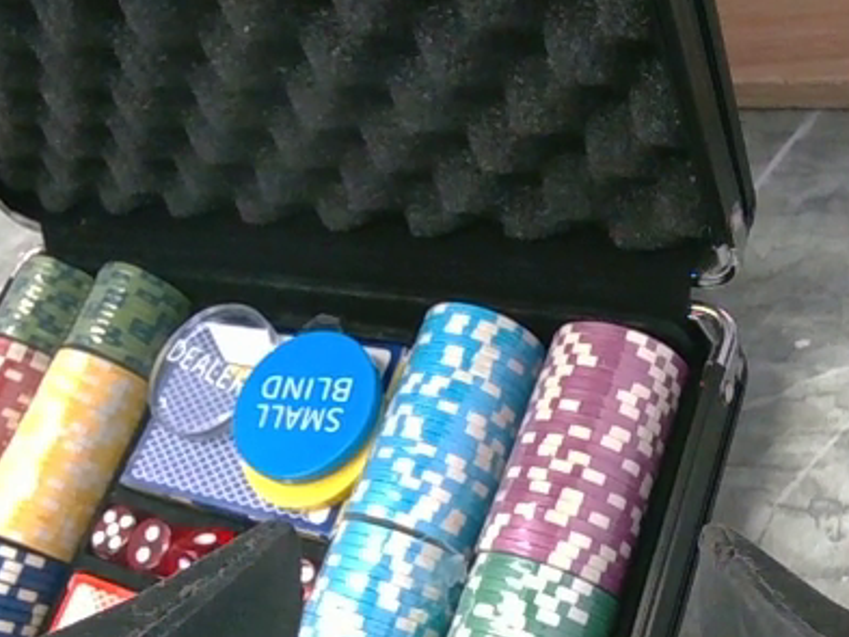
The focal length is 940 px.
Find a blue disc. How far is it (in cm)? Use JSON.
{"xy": [307, 404], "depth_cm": 28.6}
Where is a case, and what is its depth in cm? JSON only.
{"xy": [364, 117], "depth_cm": 25.9}
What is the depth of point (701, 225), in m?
0.244
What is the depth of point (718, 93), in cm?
21.2
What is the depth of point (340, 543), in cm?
25.6
